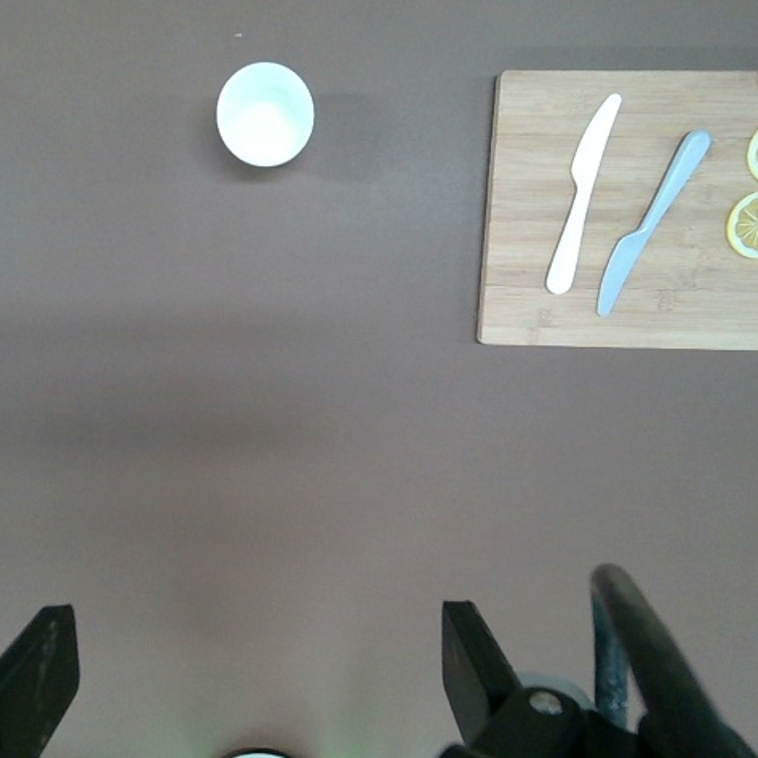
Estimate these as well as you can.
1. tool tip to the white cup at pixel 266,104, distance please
around 0.441 m
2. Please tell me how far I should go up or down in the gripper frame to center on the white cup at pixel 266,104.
up: 0.247 m
